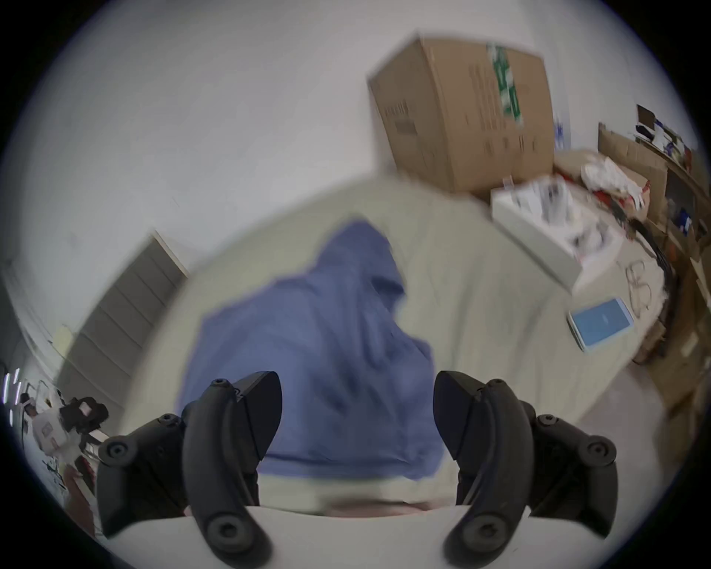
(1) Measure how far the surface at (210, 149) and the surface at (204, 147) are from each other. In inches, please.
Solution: approx. 1.7 inches
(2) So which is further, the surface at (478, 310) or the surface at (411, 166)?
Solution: the surface at (411, 166)
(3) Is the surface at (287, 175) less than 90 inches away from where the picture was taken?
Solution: yes
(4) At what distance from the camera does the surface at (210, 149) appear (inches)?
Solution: approx. 31.0 inches
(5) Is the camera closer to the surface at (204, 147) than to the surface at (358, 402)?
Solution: no
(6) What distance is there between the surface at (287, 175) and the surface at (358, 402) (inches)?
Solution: approx. 42.8 inches
